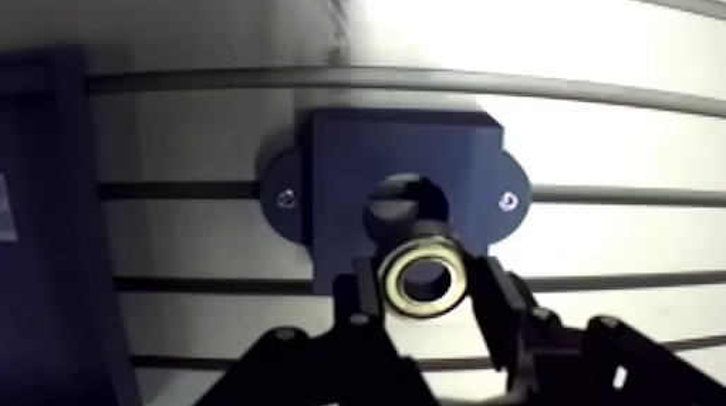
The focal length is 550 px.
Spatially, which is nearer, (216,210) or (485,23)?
(485,23)

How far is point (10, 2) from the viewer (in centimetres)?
19.2

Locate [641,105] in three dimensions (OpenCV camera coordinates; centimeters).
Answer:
(13.4, -4.8, 23.6)

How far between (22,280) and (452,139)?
0.720 ft

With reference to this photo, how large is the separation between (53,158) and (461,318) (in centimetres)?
21.2

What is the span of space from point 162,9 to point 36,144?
3.30 inches

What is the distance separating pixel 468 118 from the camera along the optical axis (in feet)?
0.704

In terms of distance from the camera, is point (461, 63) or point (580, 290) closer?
point (461, 63)

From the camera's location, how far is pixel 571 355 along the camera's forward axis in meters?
0.112

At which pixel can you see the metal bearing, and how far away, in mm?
(425,278), 185 mm

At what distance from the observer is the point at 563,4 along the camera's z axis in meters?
0.212

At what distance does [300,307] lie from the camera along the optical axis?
0.262 meters

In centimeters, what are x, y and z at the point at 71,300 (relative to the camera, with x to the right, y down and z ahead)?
(-14.7, 4.9, 24.5)

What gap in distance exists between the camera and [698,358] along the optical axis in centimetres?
30.1

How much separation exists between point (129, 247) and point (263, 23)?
0.403ft

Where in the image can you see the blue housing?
(402, 198)

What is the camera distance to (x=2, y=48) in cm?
19.9

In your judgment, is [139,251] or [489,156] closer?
[489,156]

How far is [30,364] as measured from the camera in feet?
0.847
